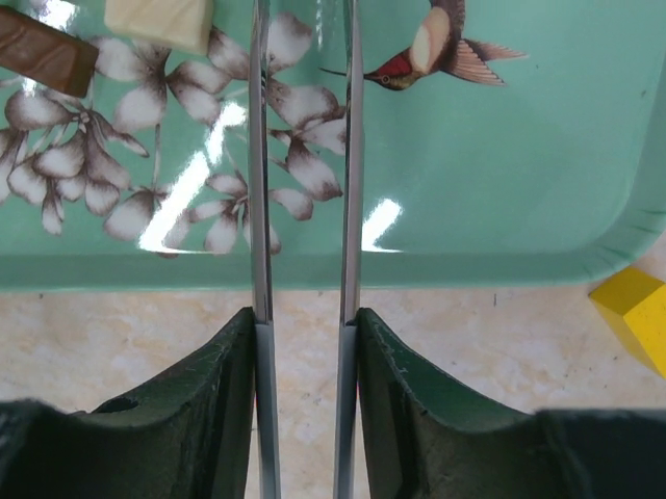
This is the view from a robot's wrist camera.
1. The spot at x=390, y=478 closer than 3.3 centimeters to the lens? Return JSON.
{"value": false}
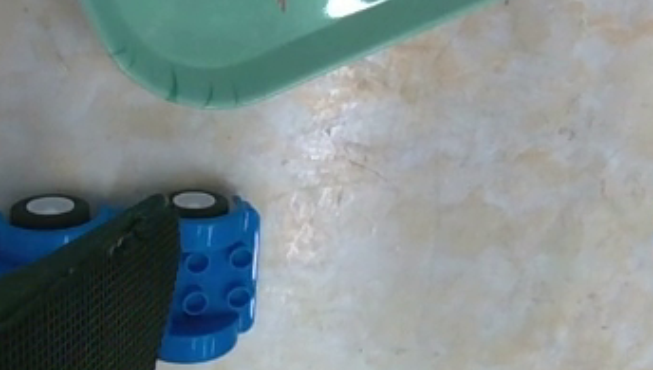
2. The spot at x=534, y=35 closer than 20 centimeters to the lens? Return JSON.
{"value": false}
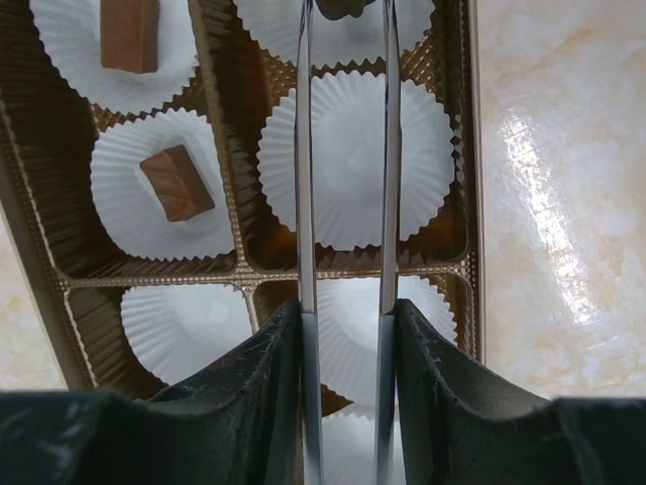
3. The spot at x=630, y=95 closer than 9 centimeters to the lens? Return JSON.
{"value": false}
